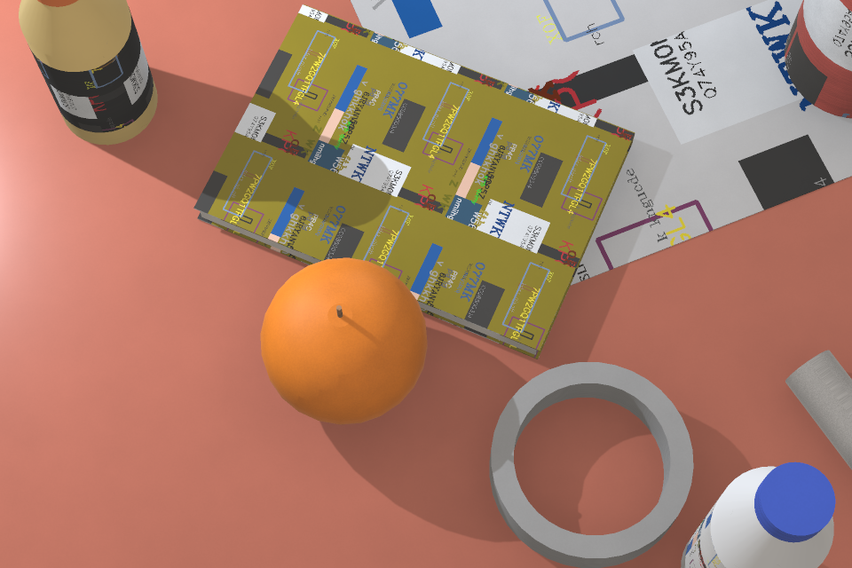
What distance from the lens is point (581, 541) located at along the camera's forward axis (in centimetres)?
76.6

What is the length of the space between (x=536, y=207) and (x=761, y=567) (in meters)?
0.243

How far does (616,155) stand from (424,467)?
0.193m

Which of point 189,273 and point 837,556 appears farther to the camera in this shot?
point 189,273

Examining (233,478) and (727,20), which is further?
(727,20)

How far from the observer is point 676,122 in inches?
34.28

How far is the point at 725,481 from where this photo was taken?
31.51 inches

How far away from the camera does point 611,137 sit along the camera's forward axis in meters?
0.851

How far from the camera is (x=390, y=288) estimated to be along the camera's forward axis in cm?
76.8

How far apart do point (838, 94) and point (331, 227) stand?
0.275 meters

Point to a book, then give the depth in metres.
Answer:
[418,177], 0.844 metres

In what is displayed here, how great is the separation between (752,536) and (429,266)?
23.7 cm

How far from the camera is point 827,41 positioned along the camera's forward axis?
2.671 ft

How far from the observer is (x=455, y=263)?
826 millimetres

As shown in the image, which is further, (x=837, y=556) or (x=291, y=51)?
(x=291, y=51)

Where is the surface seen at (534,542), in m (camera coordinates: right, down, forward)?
(0.052, 0.124, 0.772)

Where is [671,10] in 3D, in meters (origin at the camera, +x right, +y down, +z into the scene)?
(0.136, -0.152, 0.895)

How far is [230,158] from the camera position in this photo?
84.8 centimetres
